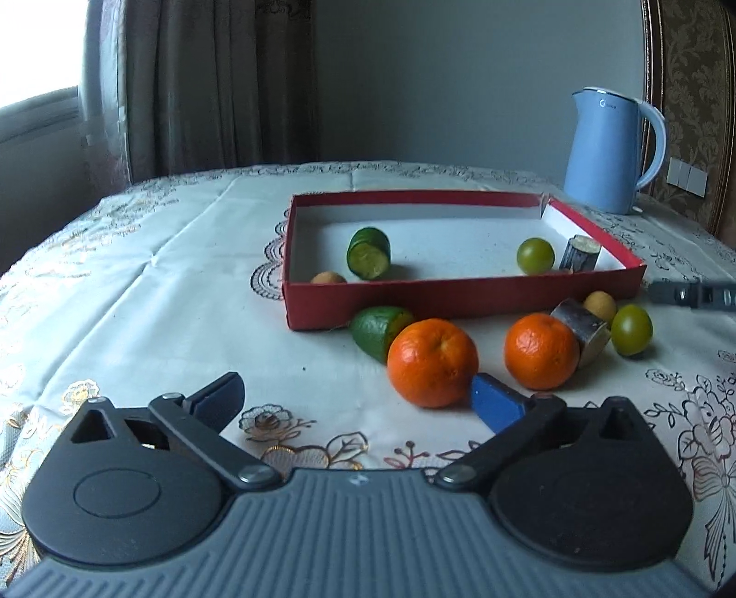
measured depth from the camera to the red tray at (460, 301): 22 cm
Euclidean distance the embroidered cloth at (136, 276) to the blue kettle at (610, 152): 73 cm
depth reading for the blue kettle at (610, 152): 47 cm
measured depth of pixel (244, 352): 19 cm
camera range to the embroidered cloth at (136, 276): 27 cm
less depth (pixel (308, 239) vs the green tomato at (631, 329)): The green tomato at (631, 329)
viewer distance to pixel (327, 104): 123 cm
